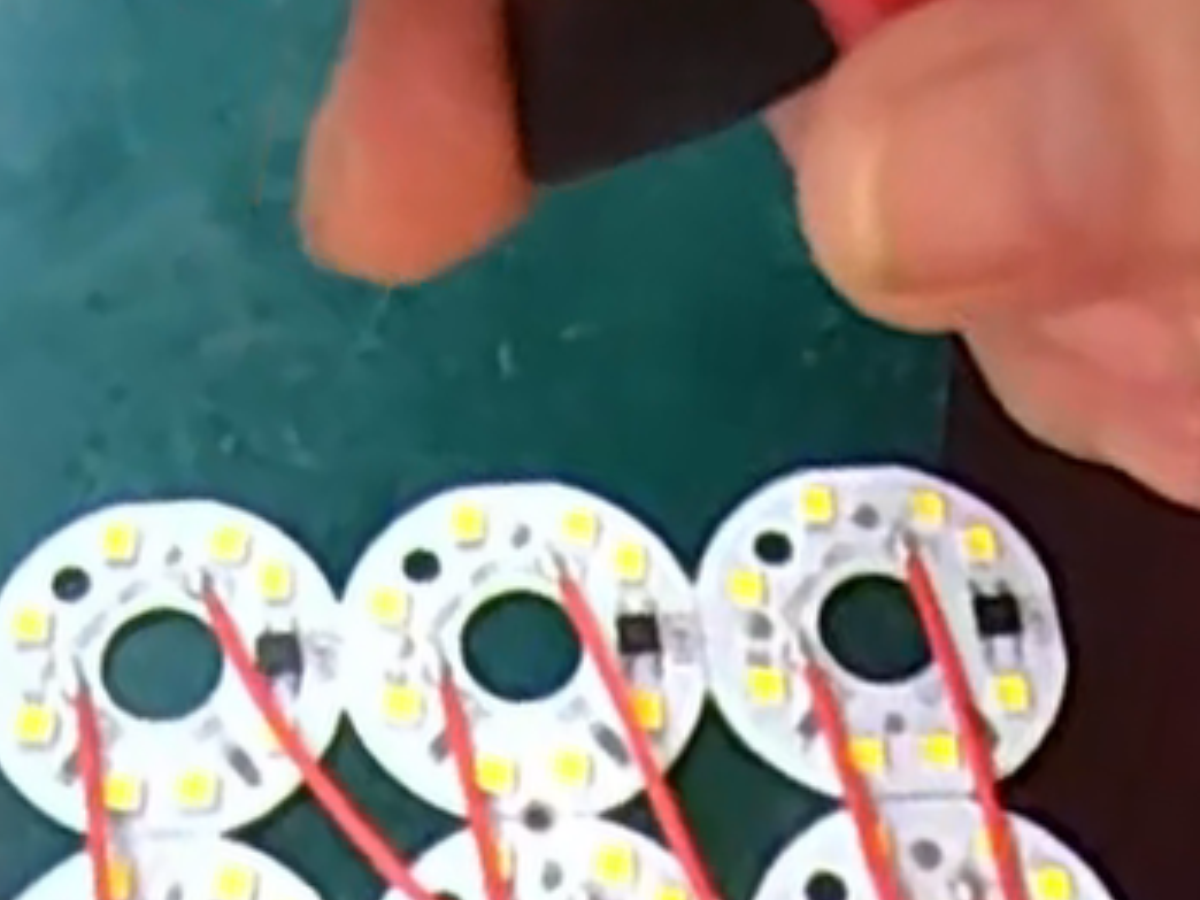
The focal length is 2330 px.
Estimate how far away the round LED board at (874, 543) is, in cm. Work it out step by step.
Endpoints: (703, 631), (1063, 631)
Real span: about 3.1 cm
Span in pixels = 1063 - 703 = 360 px
Depth = focal length * real span / span in pixels = 2330 * 3.1 / 360 = 20.1 cm
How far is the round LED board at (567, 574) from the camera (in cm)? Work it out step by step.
Endpoints: (344, 649), (703, 651)
Real span: about 3.1 cm
Span in pixels = sqrt((703 - 344)^2 + (651 - 649)^2) = 359 px
Depth = focal length * real span / span in pixels = 2330 * 3.1 / 359 = 20.1 cm
